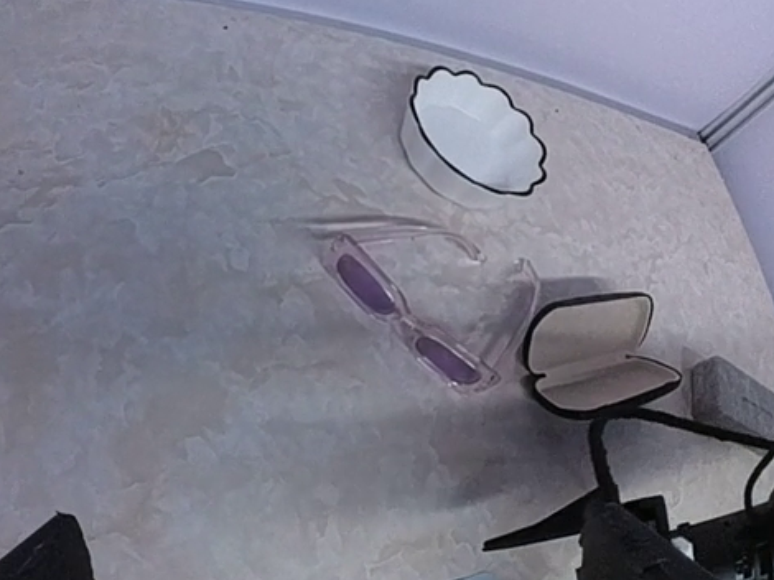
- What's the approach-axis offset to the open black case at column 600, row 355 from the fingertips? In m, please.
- I'd say 0.322 meters.
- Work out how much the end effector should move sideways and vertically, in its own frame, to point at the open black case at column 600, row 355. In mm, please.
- In the gripper's frame, pointing the fingers straight at the open black case at column 600, row 355 calls for a shift of 238 millimeters right and 193 millimeters down.
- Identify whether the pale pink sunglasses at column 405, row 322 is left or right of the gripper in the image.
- Right for the pale pink sunglasses at column 405, row 322.
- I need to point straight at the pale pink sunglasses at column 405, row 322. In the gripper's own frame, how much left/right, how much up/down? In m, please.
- The sideways and vertical offset from the gripper's axis to the pale pink sunglasses at column 405, row 322 is 0.052 meters right and 0.122 meters down.
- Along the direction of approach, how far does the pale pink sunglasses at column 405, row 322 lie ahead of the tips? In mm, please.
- 271 millimeters in the pointing direction.
